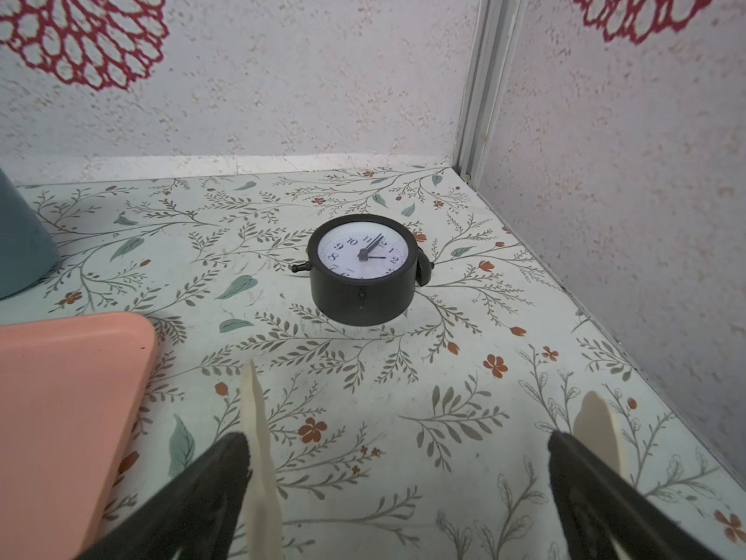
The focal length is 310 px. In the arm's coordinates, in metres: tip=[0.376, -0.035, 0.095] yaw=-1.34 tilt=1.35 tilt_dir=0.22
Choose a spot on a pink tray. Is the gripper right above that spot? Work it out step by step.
Pink tray: pixel (50, 380)
Spot straight below the gripper: (387, 535)
Gap right in the picture ~ -0.204 m
Gap up in the picture ~ 0.068 m
Picture right, in the arm's axes = (cos(yaw), sin(yaw)) = (cos(-1.34), sin(-1.34)) = (0.229, -0.973)
Picture up, in the arm's axes = (-sin(yaw), cos(yaw)) = (0.973, 0.229)
Move = gap right * picture right + gap up * picture up = -0.204 * (0.229, -0.973) + 0.068 * (0.973, 0.229) = (0.019, 0.214) m
Goal = tip + move = (0.376, -0.035) + (0.019, 0.214) = (0.395, 0.179) m
Distance to move = sqrt(0.019**2 + 0.214**2) = 0.215 m
Lined up (within 0.02 m)? 0.215 >= 0.02, so no
